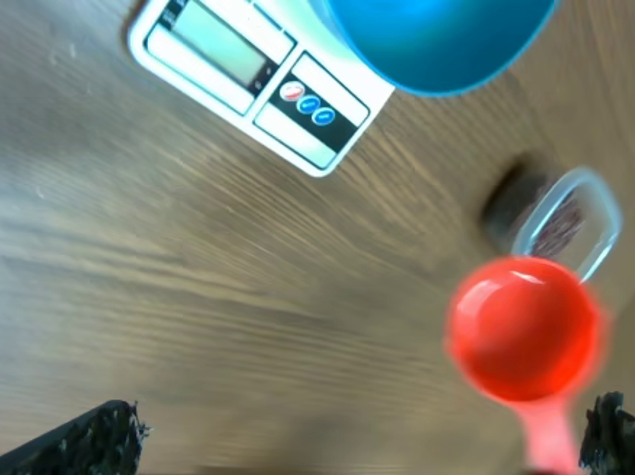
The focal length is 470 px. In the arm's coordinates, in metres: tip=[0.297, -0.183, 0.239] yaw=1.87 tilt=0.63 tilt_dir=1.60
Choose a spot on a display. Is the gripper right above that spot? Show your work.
Display: at (199, 28)
Spot straight below the gripper: (115, 111)
Error right in the image ≈ 0.049 m
Error up in the image ≈ 0.040 m
Image right, in the arm's axes = (cos(yaw), sin(yaw)) = (cos(1.87), sin(1.87)) = (-0.295, 0.956)
Image up, in the arm's axes = (-sin(yaw), cos(yaw)) = (-0.956, -0.295)
Move = error right · image right + error up · image up = 0.049 · (-0.295, 0.956) + 0.040 · (-0.956, -0.295) = (-0.053, 0.035) m
Target = tip + move = (0.297, -0.183) + (-0.053, 0.035) = (0.244, -0.148) m
Distance to move = √((-0.053)² + 0.035²) = 0.064 m
Lined up (within 0.02 m)? 0.064 ≥ 0.02, so no
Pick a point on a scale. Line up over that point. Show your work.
Scale: at (250, 55)
Spot straight below the gripper: (115, 111)
Error right in the image ≈ 0.074 m
Error up in the image ≈ 0.024 m
Image right, in the arm's axes = (cos(yaw), sin(yaw)) = (cos(1.87), sin(1.87)) = (-0.295, 0.956)
Image up, in the arm's axes = (-sin(yaw), cos(yaw)) = (-0.956, -0.295)
Move = error right · image right + error up · image up = 0.074 · (-0.295, 0.956) + 0.024 · (-0.956, -0.295) = (-0.045, 0.064) m
Target = tip + move = (0.297, -0.183) + (-0.045, 0.064) = (0.252, -0.119) m
Distance to move = √((-0.045)² + 0.064²) = 0.078 m
Lined up to begin with (within 0.02 m)? 0.078 ≥ 0.02, so no
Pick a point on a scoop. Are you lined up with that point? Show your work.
Scoop: at (528, 320)
Spot straight below the gripper: (115, 111)
Error right in the image ≈ 0.124 m
Error up in the image ≈ -0.067 m
Image right, in the arm's axes = (cos(yaw), sin(yaw)) = (cos(1.87), sin(1.87)) = (-0.295, 0.956)
Image up, in the arm's axes = (-sin(yaw), cos(yaw)) = (-0.956, -0.295)
Move = error right · image right + error up · image up = 0.124 · (-0.295, 0.956) + (-0.067) · (-0.956, -0.295) = (0.027, 0.138) m
Target = tip + move = (0.297, -0.183) + (0.027, 0.138) = (0.324, -0.045) m
Distance to move = √(0.027² + 0.138²) = 0.141 m
Lined up (within 0.02 m)? 0.141 ≥ 0.02, so no
